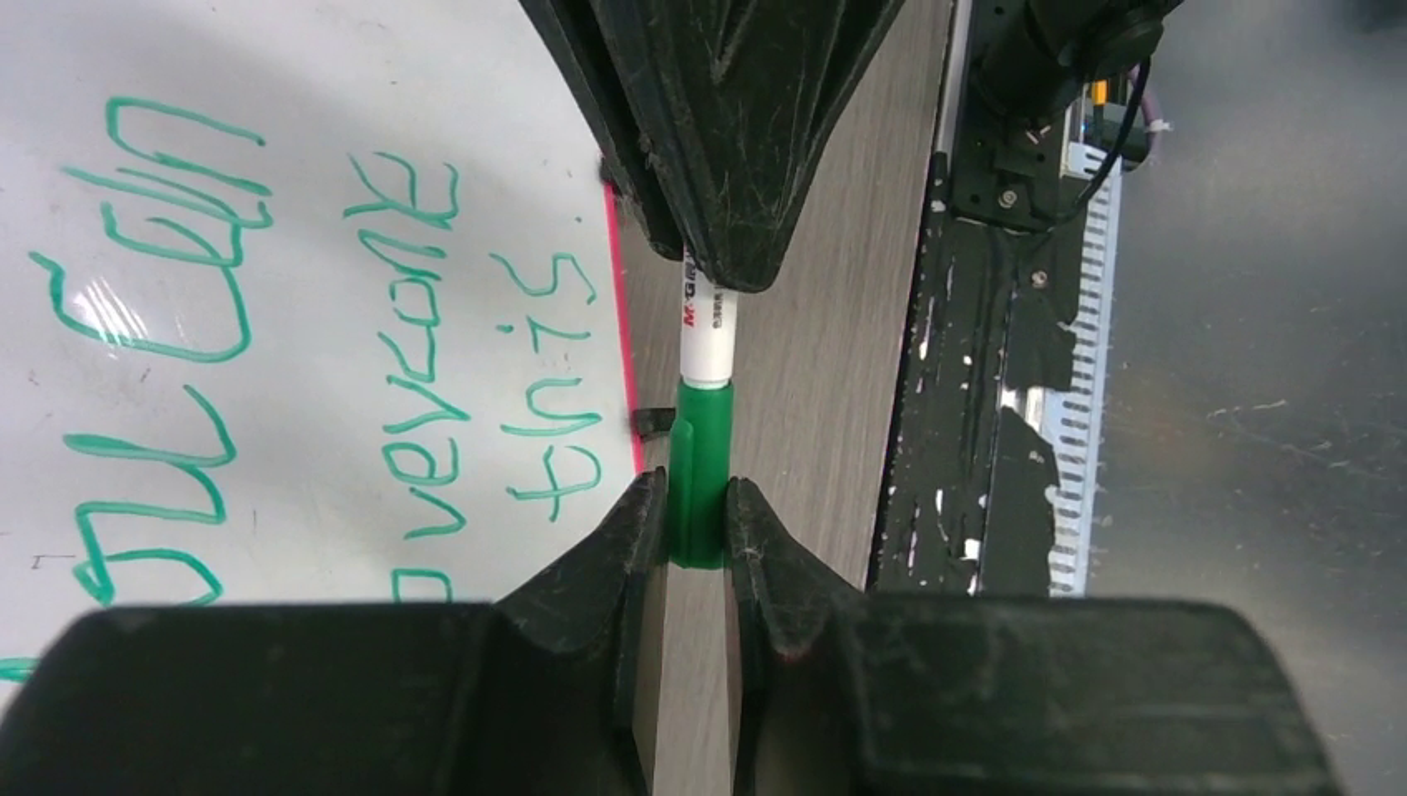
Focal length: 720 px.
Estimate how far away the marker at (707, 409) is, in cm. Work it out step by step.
Real size ≈ 1.0 cm
Edges: (677, 408), (730, 411)
Size in pixels = sqrt((730 - 677)^2 + (411 - 408)^2) = 53 px
Depth = focal length * real size / size in pixels = 720 * 1.0 / 53 = 13.6 cm
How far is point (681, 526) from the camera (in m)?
0.141
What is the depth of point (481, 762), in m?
0.038
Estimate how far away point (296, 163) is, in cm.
25.9
